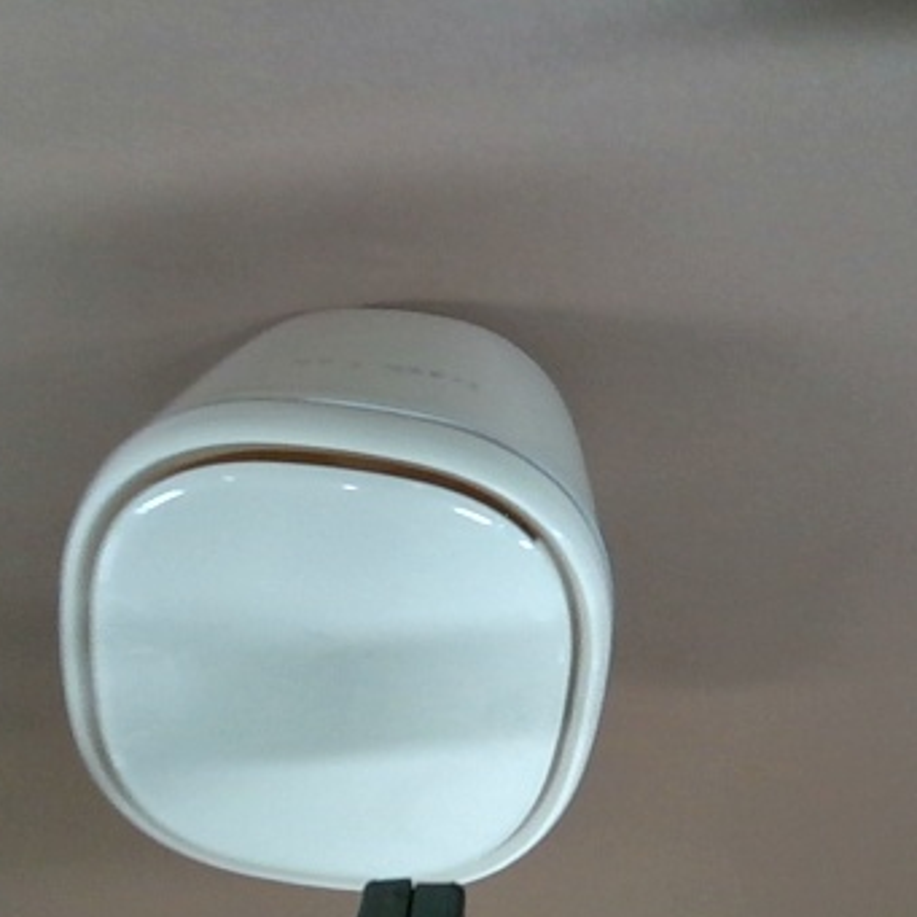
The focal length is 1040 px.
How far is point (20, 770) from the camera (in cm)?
43.6
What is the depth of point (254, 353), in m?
0.298
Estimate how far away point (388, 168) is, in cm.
32.3
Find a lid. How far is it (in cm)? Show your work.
Pixel: (324, 679)
Endpoints: (84, 626), (566, 712)
Size in the image = √((566 − 84)² + (712 − 626)²) = 490 px
Actual size ≈ 11.7 cm
Depth = focal length × actual size ÷ size in the image = 1040 × 11.7 ÷ 490 = 24.8 cm
